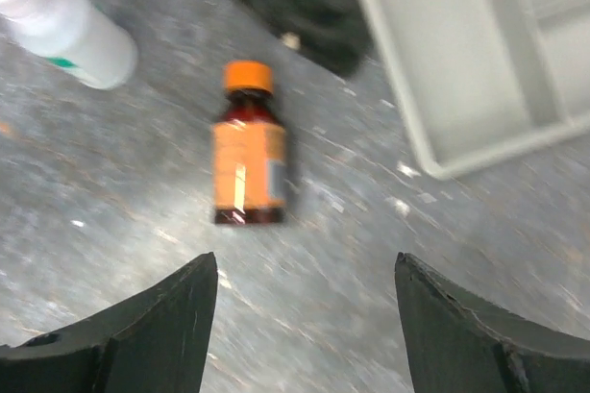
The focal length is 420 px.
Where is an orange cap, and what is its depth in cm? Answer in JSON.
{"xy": [248, 74], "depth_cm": 24.7}
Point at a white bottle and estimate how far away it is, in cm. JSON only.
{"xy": [61, 28], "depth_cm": 21.8}
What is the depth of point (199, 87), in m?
0.285
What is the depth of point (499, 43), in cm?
27.2
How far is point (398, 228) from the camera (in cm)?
27.5
